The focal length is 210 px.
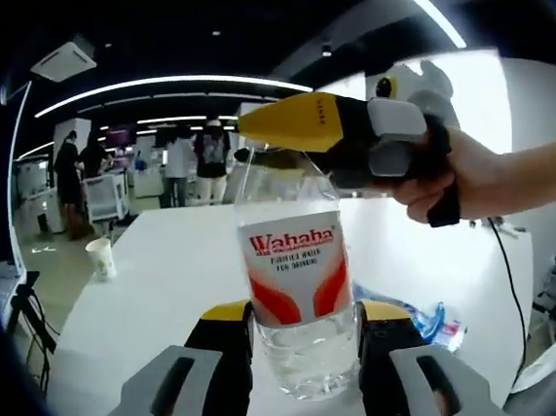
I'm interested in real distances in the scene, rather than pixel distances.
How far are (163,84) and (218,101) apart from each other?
65.54 inches

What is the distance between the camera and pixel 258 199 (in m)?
0.094

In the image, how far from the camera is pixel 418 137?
0.287ft

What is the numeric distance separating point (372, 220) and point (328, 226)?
2.872ft

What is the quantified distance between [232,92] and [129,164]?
3.163 metres

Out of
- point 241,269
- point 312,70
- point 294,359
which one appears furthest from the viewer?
point 312,70

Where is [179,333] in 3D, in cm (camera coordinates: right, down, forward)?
(-16.0, 19.3, 25.2)

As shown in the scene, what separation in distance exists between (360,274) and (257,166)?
0.429 m

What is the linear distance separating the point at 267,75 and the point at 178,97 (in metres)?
2.198

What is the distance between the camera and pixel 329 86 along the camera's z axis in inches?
145.80

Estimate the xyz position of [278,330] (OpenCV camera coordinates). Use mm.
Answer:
(-1, 58, 86)

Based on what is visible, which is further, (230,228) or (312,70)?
(312,70)

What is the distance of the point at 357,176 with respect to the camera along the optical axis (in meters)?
0.135

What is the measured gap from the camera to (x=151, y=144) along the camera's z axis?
13.613 feet

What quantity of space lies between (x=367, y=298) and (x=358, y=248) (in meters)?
0.269

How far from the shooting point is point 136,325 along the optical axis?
0.806ft

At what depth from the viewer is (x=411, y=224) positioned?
821 millimetres

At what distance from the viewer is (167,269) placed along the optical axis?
431mm

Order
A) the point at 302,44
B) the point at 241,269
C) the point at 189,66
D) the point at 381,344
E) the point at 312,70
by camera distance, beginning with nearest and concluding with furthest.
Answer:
the point at 381,344 → the point at 241,269 → the point at 302,44 → the point at 189,66 → the point at 312,70

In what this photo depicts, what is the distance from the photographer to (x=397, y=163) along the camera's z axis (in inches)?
4.14

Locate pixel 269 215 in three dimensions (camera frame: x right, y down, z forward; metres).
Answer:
(-0.004, 0.003, 0.091)

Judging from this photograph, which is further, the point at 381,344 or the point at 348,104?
the point at 348,104

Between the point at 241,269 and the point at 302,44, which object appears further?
the point at 302,44
